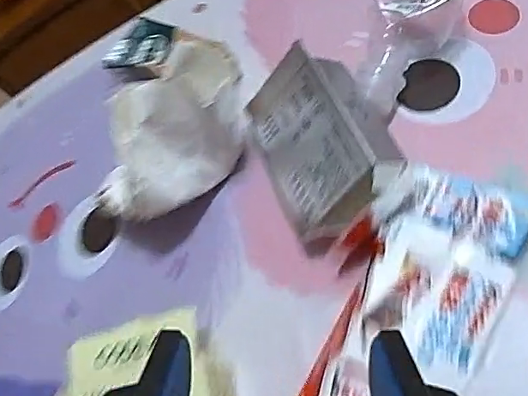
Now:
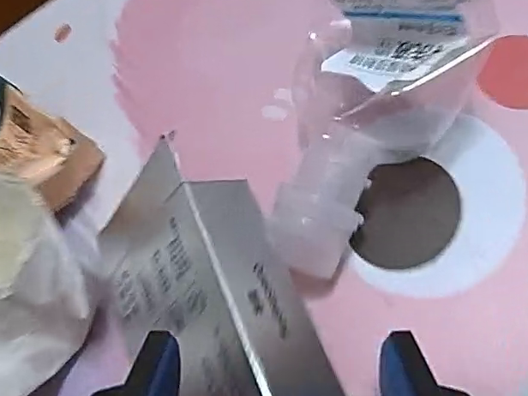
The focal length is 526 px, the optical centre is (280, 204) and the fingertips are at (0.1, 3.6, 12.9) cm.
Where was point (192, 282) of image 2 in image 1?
[315, 101]
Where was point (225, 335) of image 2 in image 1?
[336, 120]
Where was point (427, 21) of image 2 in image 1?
out of view
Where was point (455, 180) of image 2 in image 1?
[456, 68]
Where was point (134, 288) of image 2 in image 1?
[275, 120]
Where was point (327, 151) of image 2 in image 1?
[383, 53]
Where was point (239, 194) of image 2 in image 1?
[338, 67]
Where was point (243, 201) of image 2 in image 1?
[340, 71]
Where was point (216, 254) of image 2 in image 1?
[330, 85]
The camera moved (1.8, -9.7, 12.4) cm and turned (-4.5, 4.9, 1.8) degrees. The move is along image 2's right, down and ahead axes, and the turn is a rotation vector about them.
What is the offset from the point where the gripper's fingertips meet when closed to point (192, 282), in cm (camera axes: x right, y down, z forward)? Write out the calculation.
Match in image 1: (315, 101)
Lens distortion: small
Corrected for the turn = (315, 101) rotated by (4.5, -4.9, -1.8) degrees = (266, 57)
Parallax in y = 57 - 282 = -225 px
Pixels from centre = 57 - 204 = -147 px
Depth = (focal length × move down - pixels from centre × move ahead) / parallax = (526 × (-9.7) - (-147) × 12.4) / (-225) = (-5102.2 - (-1822.8)) / (-225) = -3279.4 / (-225) = 14.6 cm
Right of the camera = (x - centre x) × depth / focal length = (192 - 280) × 14.6 / 526 = -2.4 cm
Down from the camera = (y - centre y) × depth / focal length = (282 - 204) × 14.6 / 526 = 2.2 cm
From the fingertips = (right, down, depth) - fingertips = (-2.4, 2.2, 14.6) - (0.1, 3.6, 12.9) = (-2.5, -1.4, 1.7) cm
Between the fingers? no
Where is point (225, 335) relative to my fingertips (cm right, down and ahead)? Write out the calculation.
Match in image 1: (336, 120)
Lens distortion: small
Corrected for the turn = (336, 120) rotated by (4.5, -4.9, -1.8) degrees = (288, 77)
Parallax in y = 77 - 335 = -258 px
Pixels from centre = 77 - 204 = -127 px
Depth = (focal length × move down - pixels from centre × move ahead) / parallax = (526 × (-9.7) - (-127) × 12.4) / (-258) = (-5102.2 - (-1574.8)) / (-258) = -3527.4 / (-258) = 13.7 cm
Right of the camera = (x - centre x) × depth / focal length = (225 - 280) × 13.7 / 526 = -1.4 cm
Down from the camera = (y - centre y) × depth / focal length = (335 - 204) × 13.7 / 526 = 3.4 cm
From the fingertips = (right, down, depth) - fingertips = (-1.4, 3.4, 13.7) - (0.1, 3.6, 12.9) = (-1.5, -0.2, 0.8) cm
Between the fingers? maybe
